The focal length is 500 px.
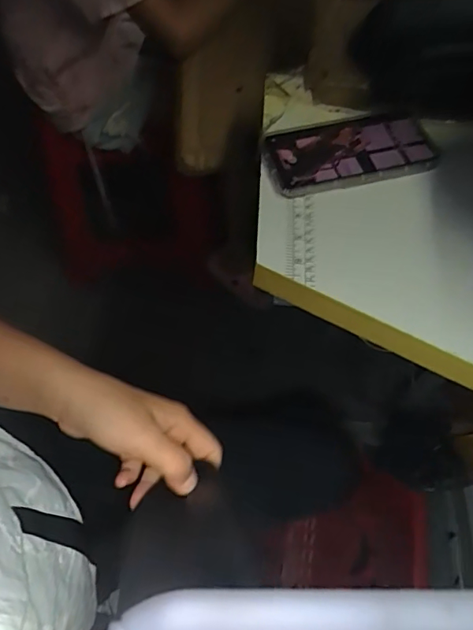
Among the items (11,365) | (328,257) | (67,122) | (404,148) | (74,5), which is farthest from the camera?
(67,122)

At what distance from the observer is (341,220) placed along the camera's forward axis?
528 millimetres

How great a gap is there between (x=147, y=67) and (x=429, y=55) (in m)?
0.535

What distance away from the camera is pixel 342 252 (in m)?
0.562

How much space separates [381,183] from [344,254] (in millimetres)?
95

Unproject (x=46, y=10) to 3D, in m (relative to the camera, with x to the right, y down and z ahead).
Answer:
(-0.267, -0.429, 0.706)

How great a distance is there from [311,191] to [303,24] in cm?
34.3

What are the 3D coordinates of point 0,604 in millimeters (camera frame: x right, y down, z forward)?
(-118, 144, 250)

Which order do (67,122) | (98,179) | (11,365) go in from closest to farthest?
1. (11,365)
2. (67,122)
3. (98,179)

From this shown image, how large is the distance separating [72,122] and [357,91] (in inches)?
19.82

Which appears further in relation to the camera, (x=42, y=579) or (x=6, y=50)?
(x=6, y=50)

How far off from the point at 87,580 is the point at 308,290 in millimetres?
307

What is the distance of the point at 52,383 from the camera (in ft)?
1.093

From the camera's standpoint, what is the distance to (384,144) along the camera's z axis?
1.636 feet

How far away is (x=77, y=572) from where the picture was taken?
1.301 feet

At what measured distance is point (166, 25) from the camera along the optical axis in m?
0.643

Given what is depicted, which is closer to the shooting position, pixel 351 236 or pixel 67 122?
pixel 351 236

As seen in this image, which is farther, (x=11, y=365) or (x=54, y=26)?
(x=54, y=26)

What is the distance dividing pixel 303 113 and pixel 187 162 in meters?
0.166

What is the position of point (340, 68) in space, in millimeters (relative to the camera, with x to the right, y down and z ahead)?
(116, -276, 563)

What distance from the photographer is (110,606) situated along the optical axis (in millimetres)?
521

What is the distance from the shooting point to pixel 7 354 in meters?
0.347

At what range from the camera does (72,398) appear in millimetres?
325
